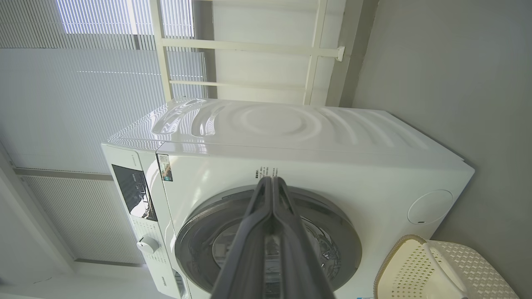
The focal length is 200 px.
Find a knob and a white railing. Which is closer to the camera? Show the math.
Knob: pixel (146, 244), depth ≈ 51.6 cm
White railing: pixel (313, 51), depth ≈ 100.2 cm
Depths: 51.6 < 100.2
Answer: knob
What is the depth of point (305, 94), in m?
1.073
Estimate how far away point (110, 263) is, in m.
1.891
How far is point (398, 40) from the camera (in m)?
0.695
